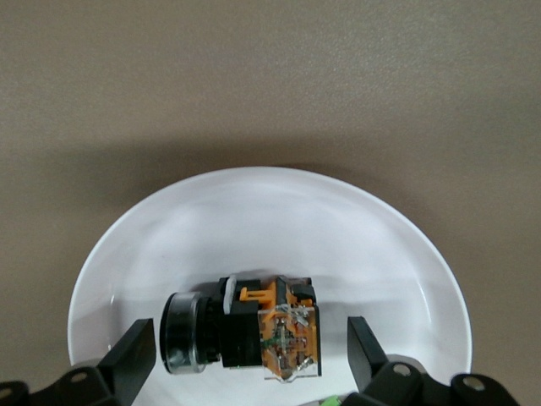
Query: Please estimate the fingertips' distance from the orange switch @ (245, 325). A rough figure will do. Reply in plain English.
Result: Around 3 cm to the orange switch @ (245, 325).
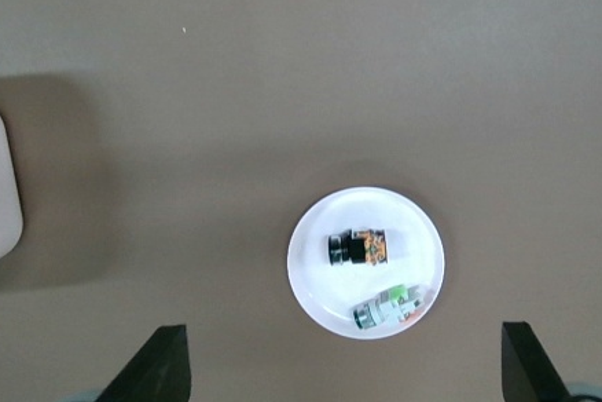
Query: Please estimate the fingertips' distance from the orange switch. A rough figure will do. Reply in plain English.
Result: Around 45 cm to the orange switch.
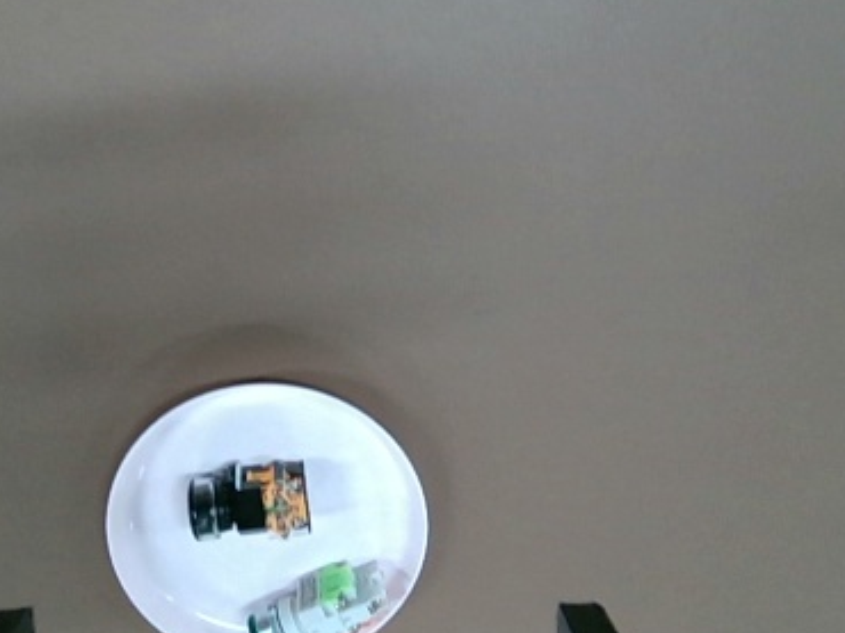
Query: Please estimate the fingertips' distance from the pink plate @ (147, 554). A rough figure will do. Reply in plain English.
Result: Around 38 cm to the pink plate @ (147, 554).
